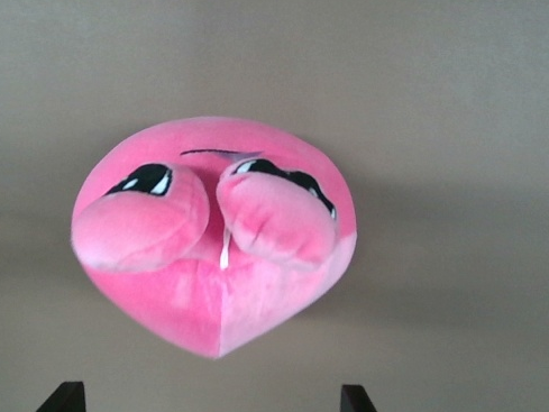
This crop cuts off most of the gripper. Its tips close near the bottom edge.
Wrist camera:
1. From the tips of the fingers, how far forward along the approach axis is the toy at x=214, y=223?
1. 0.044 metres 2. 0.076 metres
1
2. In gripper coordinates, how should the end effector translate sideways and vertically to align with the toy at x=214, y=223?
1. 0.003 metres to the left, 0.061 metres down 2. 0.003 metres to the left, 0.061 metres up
2
